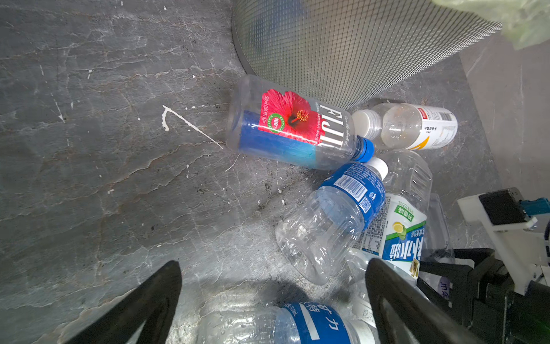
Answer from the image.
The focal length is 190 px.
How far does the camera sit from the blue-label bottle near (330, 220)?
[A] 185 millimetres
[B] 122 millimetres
[A]

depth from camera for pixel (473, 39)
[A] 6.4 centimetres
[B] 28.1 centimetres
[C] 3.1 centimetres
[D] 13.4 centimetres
[D]

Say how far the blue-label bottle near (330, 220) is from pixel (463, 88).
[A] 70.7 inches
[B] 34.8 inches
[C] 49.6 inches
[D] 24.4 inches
[D]

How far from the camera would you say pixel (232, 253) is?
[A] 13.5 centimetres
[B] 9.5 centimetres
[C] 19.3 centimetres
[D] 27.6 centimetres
[C]

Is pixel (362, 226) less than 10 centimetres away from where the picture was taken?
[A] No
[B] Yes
[A]

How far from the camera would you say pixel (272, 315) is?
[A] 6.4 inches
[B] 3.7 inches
[A]

